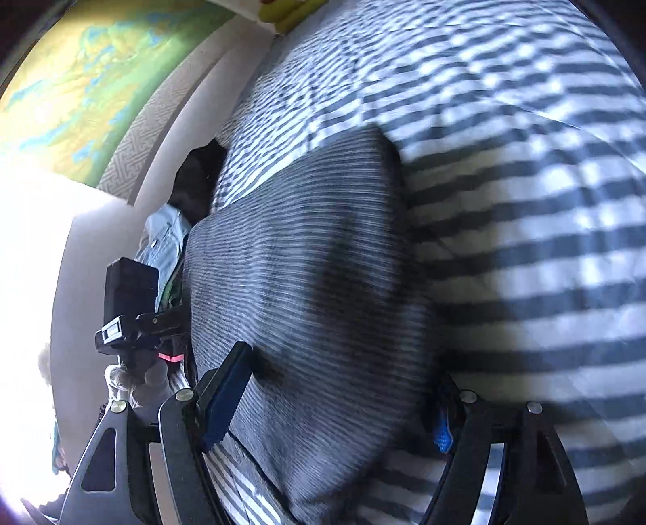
From where this photo was taken, how far away is the surface at (342,298) in centimeters? Reply in plain English. Answer: The range from the camera to the surface at (342,298) is 8.9 centimeters.
Find the distance between the surface at (454,272) and the camera. Give it in centimeters. Reply in plain English. Answer: Relative to the camera, the surface at (454,272) sits at a depth of 9.6 centimeters.
At what distance from the camera does the surface at (414,180) appear in centimeters? Reply in plain English. Answer: The surface at (414,180) lies at roughly 11.9 centimeters from the camera.
Where along the depth axis is the surface at (415,200), counting from the camera in centimeters? Reply in plain English. Answer: The estimated depth of the surface at (415,200) from the camera is 11.7 centimeters.
Give me the range from the camera to the surface at (313,86). Give it in centimeters. Reply in plain English. Answer: Relative to the camera, the surface at (313,86) sits at a depth of 24.6 centimeters.
Depth of the surface at (274,328) from the viewer in centimeters? Reply in plain English. Answer: The distance from the camera to the surface at (274,328) is 11.1 centimeters.
please estimate depth for the surface at (467,179)
Give it in centimeters. Reply in plain English. Answer: In camera coordinates, the surface at (467,179) has a depth of 9.5 centimeters.
